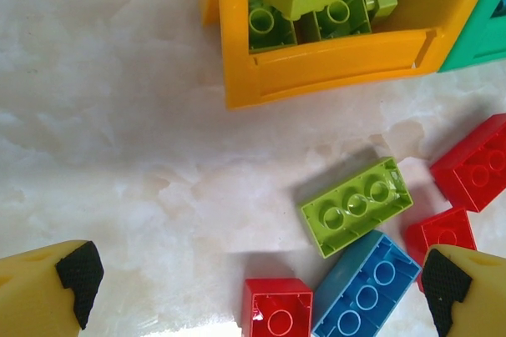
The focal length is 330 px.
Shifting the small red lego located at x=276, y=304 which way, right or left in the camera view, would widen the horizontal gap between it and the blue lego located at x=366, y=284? left
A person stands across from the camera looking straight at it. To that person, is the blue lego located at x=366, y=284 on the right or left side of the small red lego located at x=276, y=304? left
